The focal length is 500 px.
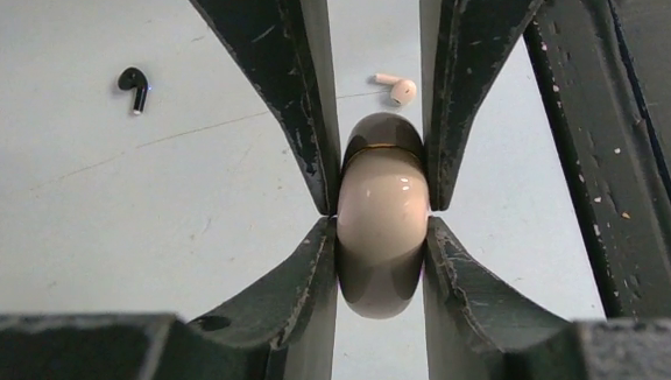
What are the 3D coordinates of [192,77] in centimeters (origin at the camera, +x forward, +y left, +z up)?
(35.9, 9.9, 7.9)

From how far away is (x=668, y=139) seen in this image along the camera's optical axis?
325 mm

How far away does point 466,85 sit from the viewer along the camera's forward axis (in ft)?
0.310

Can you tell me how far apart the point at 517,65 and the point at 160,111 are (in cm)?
25.4

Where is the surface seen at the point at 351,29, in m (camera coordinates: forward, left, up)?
(0.359, -0.012, 0.116)

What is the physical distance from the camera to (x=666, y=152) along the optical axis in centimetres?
32.4

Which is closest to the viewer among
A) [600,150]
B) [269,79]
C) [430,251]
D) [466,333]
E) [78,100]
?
[466,333]

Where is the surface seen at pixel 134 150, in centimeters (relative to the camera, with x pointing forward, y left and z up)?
(35.3, 13.4, 2.7)

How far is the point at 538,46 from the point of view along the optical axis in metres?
0.347

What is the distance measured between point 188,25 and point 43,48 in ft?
0.332

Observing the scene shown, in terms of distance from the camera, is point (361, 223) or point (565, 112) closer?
point (361, 223)

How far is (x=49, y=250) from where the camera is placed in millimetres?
345

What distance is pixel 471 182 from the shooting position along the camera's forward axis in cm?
33.4

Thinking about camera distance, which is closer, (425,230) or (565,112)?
(425,230)

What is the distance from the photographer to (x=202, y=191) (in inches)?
13.58

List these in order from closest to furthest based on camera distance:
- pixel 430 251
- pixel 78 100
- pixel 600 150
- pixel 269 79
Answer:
1. pixel 269 79
2. pixel 430 251
3. pixel 600 150
4. pixel 78 100

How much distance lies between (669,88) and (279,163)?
11.11 inches

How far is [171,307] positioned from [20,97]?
181 millimetres

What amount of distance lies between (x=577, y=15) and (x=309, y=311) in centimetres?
35.0

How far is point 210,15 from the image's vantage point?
8.2cm

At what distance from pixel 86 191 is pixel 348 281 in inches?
10.86

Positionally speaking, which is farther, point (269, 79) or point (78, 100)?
point (78, 100)

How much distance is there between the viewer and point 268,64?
9.2 centimetres
